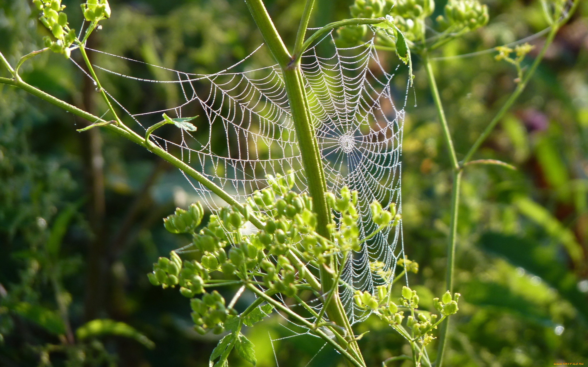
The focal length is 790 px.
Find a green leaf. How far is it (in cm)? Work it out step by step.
Location: (111, 330)
Endpoints: (77, 327), (154, 343)
Apparent span = sqrt((154 - 77)**2 + (343 - 327)**2) = 79 px
Physical span ~ 9.6 cm
Depth = focal length * physical span / apparent span = 790 * 9.6 / 79 = 96.0 cm
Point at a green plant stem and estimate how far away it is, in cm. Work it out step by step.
Location: (301, 138)
Endpoints: (260, 0), (357, 349)
Apparent span = sqrt((357 - 260)**2 + (349 - 0)**2) = 362 px
Physical span ~ 29.9 cm
Depth = focal length * physical span / apparent span = 790 * 29.9 / 362 = 65.3 cm
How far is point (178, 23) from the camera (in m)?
1.29
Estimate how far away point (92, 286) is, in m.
1.16
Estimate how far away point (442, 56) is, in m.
1.35
